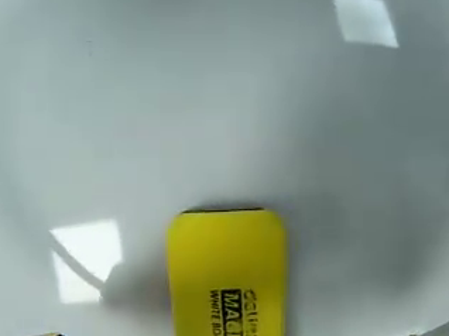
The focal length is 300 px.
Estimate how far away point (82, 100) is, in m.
0.136
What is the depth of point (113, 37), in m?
0.136
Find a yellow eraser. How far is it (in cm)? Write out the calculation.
Position in the image: (225, 254)
Opposite edges: (173, 322), (282, 318)
Apparent size = sqrt((282 - 173)^2 + (322 - 318)^2) = 109 px
True size: about 4.6 cm
Distance = focal length * true size / apparent size = 300 * 4.6 / 109 = 12.7 cm
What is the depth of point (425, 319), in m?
0.159
